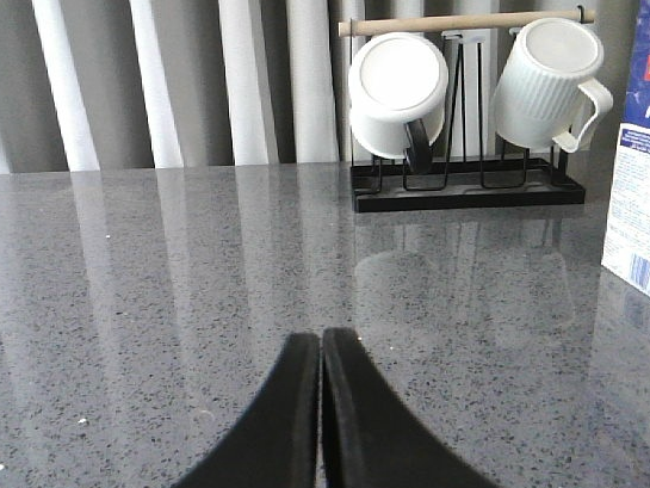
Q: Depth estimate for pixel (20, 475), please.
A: Looks like 272 mm.
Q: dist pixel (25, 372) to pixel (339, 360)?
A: They're about 309 mm apart.
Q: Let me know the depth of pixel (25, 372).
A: It's about 347 mm away.
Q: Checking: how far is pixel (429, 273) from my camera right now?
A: The depth is 434 mm.
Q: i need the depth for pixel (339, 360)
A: Estimated at 99 mm.
